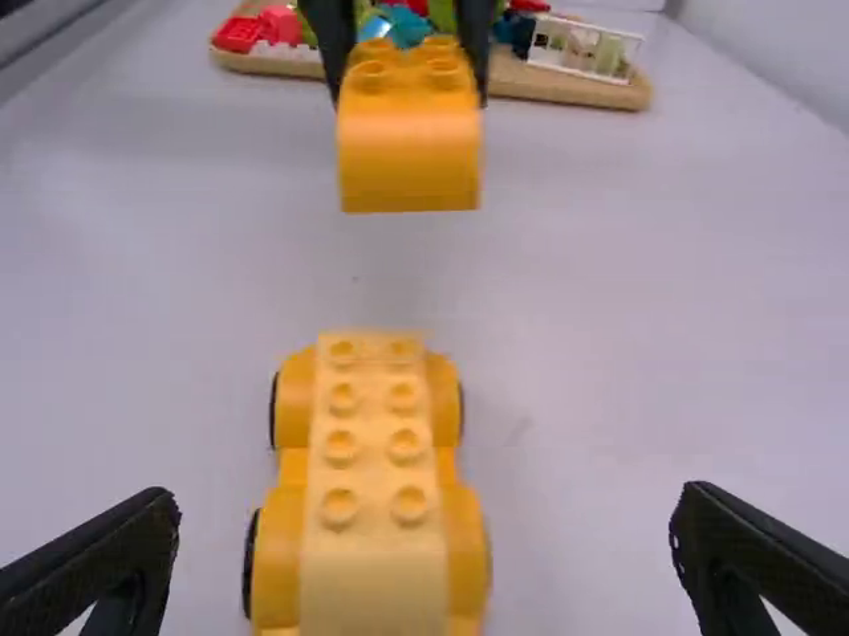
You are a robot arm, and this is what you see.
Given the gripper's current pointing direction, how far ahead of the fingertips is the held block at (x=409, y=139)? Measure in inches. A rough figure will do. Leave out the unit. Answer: 2
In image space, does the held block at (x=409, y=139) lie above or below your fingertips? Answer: above
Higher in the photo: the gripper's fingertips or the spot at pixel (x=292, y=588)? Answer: the gripper's fingertips
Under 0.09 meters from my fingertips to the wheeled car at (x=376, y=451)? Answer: yes
